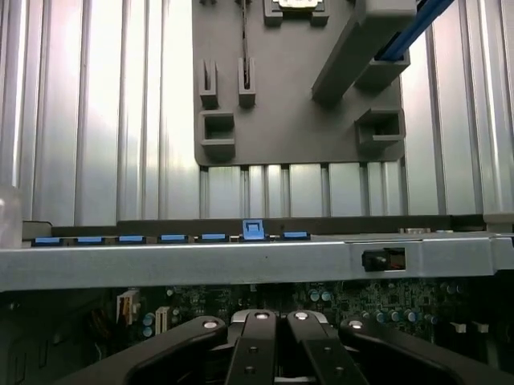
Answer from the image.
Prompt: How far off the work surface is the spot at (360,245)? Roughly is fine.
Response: About 170 mm.

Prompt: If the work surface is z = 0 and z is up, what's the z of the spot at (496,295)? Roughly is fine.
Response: About 37 mm.

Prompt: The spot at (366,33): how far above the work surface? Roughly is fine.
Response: About 112 mm.

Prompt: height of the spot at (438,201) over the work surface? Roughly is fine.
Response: About 0 mm.

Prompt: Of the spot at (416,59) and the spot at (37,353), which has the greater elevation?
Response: The spot at (37,353).

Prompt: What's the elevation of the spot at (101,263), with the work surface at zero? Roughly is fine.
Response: About 172 mm.

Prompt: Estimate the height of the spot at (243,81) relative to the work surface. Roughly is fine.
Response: About 18 mm.

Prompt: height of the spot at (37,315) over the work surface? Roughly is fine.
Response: About 130 mm.

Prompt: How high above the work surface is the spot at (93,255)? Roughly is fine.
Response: About 172 mm.

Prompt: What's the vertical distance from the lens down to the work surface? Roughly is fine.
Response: About 311 mm.

